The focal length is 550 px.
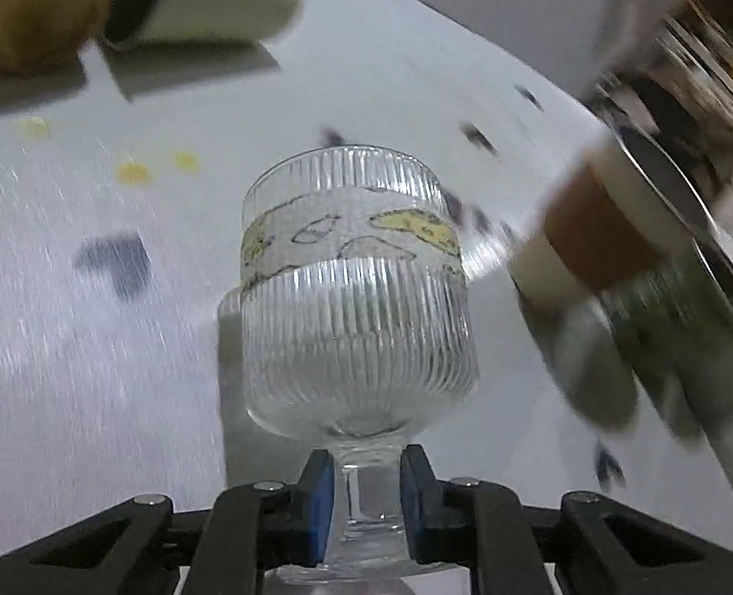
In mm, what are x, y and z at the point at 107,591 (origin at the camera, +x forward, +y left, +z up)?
(60, 35, -39)

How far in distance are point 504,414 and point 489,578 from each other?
185mm

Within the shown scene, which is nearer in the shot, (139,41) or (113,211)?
(113,211)

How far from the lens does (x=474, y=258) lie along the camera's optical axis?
0.993 feet

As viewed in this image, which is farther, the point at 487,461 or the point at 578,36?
the point at 578,36

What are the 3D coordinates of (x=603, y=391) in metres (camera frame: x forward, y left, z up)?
(0.299, -0.140, -0.054)

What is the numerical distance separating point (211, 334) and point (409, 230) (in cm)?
9.0

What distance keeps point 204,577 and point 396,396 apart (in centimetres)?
7.3

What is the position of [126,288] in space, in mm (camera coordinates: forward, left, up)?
(186, 87, 4)

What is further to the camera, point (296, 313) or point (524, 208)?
point (524, 208)

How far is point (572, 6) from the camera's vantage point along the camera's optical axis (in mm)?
1013

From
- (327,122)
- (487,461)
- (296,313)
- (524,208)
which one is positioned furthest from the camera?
(524,208)

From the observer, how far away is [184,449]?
0.165 m

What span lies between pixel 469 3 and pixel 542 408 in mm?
1058

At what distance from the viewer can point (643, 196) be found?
23.0cm

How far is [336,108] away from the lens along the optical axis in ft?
1.055

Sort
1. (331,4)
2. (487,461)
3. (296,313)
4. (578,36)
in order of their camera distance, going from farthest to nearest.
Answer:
(578,36) > (331,4) > (487,461) > (296,313)

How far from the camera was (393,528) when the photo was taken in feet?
0.399

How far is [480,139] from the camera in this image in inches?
15.66

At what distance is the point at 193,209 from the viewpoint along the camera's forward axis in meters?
0.223

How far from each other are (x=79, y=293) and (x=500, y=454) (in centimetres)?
18.5

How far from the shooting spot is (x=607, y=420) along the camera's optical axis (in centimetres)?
28.5

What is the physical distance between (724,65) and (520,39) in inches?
77.89
